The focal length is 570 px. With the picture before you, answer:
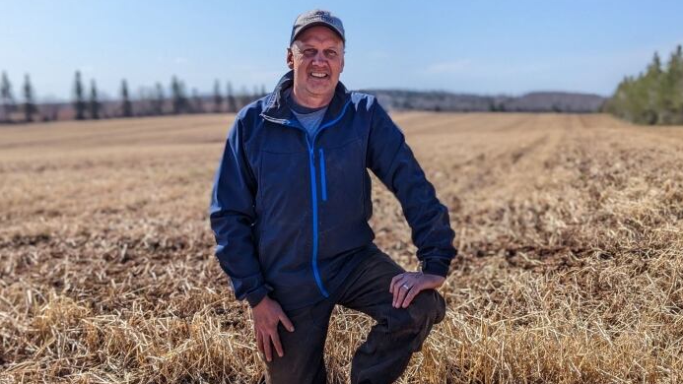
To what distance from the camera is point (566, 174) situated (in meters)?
10.8

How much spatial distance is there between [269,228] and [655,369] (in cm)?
211

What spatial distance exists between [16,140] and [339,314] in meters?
57.7

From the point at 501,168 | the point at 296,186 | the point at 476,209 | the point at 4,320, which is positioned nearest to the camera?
the point at 296,186

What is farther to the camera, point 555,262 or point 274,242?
point 555,262

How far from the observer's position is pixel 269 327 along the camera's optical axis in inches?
115

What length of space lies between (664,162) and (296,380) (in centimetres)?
877

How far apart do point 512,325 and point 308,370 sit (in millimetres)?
1440

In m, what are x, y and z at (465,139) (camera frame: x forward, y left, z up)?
(34.86, -7.60, 3.23)

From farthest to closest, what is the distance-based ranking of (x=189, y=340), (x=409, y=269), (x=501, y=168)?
(x=501, y=168)
(x=409, y=269)
(x=189, y=340)

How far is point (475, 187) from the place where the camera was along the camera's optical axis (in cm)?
1305

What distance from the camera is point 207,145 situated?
38.4m

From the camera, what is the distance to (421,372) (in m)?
3.07

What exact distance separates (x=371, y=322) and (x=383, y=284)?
0.85 m

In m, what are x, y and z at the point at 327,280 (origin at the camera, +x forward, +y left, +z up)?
(3.01, 0.07, -0.46)

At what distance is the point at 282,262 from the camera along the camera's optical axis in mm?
2980

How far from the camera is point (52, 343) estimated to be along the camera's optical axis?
3.90m

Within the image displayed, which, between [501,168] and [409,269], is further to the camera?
[501,168]

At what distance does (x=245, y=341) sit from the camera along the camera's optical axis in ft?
11.7

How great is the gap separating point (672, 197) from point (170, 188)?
1178 centimetres

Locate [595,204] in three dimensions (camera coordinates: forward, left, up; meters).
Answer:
(6.26, -2.81, -0.14)

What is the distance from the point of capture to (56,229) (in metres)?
7.77

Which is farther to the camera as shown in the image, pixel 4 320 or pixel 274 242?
pixel 4 320
